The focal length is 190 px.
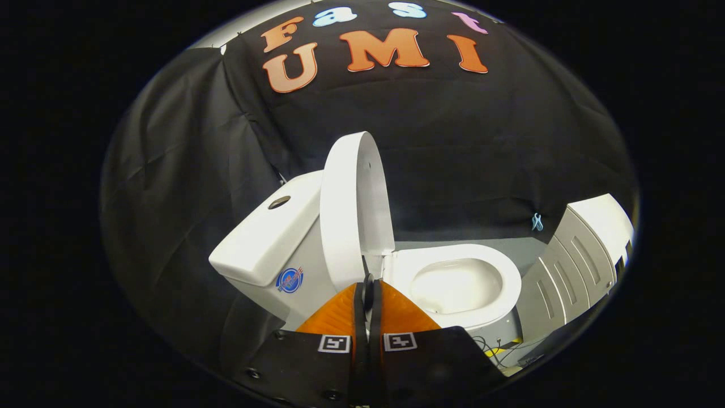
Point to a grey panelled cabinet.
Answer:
(566,266)

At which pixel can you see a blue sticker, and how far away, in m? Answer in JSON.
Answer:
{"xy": [290, 280], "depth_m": 0.237}

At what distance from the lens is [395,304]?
104 mm

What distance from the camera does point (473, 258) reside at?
0.504m

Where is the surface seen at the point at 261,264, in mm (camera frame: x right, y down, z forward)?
(-130, 75, 191)

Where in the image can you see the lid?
(351, 209)

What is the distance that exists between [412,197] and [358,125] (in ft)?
1.845

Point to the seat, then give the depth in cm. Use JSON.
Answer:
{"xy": [459, 280], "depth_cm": 54.5}

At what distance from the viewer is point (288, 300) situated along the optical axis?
0.224 m

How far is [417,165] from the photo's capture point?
944 millimetres

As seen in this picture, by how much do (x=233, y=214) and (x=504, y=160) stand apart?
148.7cm

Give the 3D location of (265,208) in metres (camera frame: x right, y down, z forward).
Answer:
(-0.207, -0.008, 0.336)

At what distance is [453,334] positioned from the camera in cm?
6.1

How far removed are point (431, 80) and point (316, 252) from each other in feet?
3.135

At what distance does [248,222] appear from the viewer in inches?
11.33

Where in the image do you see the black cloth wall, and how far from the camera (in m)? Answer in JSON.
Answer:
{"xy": [453, 158], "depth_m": 0.880}

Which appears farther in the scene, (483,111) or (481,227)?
(481,227)

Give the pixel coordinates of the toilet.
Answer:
[362,266]

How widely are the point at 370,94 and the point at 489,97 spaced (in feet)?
2.085

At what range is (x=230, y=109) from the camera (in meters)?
0.661

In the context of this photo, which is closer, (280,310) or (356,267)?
(356,267)

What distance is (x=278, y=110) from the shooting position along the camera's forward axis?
826 mm

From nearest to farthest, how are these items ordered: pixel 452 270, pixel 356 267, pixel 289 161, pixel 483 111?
1. pixel 356 267
2. pixel 452 270
3. pixel 483 111
4. pixel 289 161
